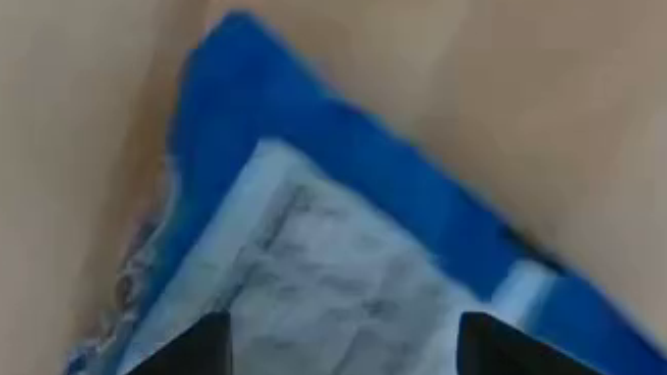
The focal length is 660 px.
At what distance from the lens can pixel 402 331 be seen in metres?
0.119

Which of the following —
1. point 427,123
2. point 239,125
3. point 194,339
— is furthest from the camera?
point 427,123

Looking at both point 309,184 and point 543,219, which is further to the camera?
point 543,219

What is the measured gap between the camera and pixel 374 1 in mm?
130

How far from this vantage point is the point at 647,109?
5.68 inches

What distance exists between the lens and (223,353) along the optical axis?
0.092m

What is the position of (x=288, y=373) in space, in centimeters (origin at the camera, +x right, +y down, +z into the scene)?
(-0.8, 3.4, 11.8)

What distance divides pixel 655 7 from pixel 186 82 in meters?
0.094

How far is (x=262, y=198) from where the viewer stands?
11.5 centimetres

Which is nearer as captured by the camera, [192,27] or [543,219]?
[192,27]

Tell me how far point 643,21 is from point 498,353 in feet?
0.275

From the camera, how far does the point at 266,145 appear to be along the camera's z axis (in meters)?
0.115

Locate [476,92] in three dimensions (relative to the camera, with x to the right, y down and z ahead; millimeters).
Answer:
(29, -19, 138)

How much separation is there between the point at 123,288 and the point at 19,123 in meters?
0.039

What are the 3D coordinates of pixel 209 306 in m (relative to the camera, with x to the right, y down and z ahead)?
(-0.022, 0.021, 0.116)

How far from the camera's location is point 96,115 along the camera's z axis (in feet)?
0.422

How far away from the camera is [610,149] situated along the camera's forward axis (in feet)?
0.479

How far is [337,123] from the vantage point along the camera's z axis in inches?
4.59

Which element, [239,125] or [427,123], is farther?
[427,123]

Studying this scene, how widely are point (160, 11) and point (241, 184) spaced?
0.126ft

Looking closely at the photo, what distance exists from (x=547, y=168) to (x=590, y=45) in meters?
0.026

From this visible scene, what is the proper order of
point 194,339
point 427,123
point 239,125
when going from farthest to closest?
point 427,123
point 239,125
point 194,339

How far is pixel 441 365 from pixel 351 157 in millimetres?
41
